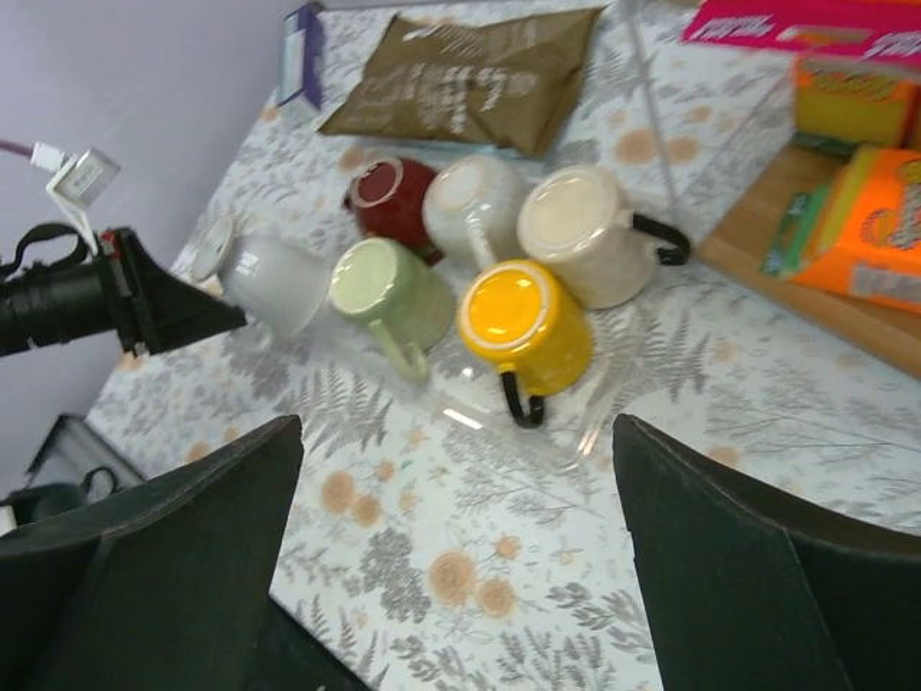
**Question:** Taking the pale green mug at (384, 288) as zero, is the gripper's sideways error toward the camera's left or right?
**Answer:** right

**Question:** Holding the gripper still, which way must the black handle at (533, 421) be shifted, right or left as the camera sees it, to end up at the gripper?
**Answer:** left

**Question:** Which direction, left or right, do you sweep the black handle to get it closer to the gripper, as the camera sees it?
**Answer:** left

